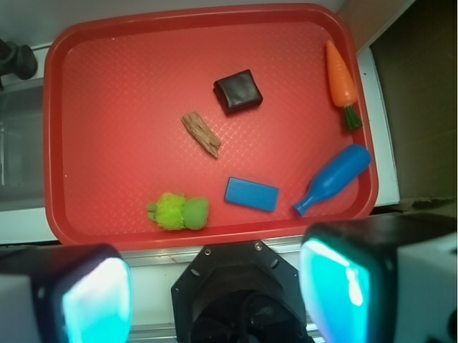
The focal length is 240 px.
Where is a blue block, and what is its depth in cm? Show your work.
Position in the image: (250, 195)
Edge pixels: (226, 188), (277, 200)
Apparent size = √((277 − 226)² + (200 − 188)²) = 52 px
True size ≈ 6.5 cm
Depth = focal length × true size / apparent size = 240 × 6.5 / 52 = 30.0 cm
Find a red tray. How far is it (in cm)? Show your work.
Position in the image: (79, 215)
Edge pixels: (43, 142), (366, 110)
Apparent size = √((366 − 43)² + (142 − 110)²) = 325 px
True size ≈ 42.2 cm
Depth = focal length × true size / apparent size = 240 × 42.2 / 325 = 31.2 cm
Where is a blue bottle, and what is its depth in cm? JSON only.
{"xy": [334, 179], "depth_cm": 28.9}
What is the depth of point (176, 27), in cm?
32.0
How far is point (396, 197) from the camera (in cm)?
31.3
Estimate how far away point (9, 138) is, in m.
0.313
